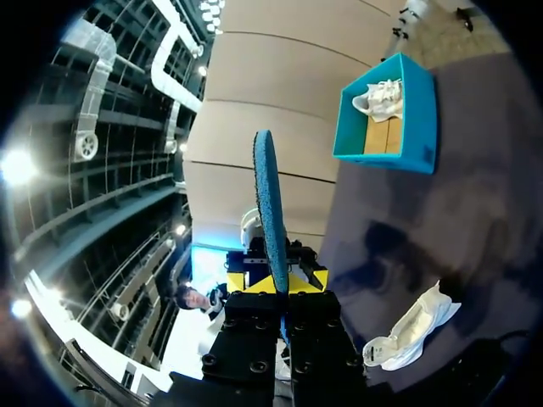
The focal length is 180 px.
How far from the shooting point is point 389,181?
1.655 ft

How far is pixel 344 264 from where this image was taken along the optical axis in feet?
2.35

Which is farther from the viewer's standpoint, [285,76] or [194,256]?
[194,256]

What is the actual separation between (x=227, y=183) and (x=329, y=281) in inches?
48.59

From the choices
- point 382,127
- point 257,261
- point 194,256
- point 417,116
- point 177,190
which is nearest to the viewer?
point 257,261

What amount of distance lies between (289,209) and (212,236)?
37.83 inches

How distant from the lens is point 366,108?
1.675 ft

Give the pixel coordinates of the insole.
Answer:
[267,204]

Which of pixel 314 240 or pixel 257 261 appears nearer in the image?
pixel 257 261

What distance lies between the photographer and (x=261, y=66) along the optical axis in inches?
52.18

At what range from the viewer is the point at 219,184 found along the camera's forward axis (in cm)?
160.3

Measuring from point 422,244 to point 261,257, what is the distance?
0.40 m

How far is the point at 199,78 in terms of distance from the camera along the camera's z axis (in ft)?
13.66

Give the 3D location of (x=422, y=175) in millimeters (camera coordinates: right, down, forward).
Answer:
(372, -90, 368)

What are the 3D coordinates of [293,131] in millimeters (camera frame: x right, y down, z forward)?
(104, -759, 1650)

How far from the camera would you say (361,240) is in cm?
62.7

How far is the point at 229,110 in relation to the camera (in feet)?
5.03

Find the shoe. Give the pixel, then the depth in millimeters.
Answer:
(411,335), 263 millimeters

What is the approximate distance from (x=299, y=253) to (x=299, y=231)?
1.77 metres
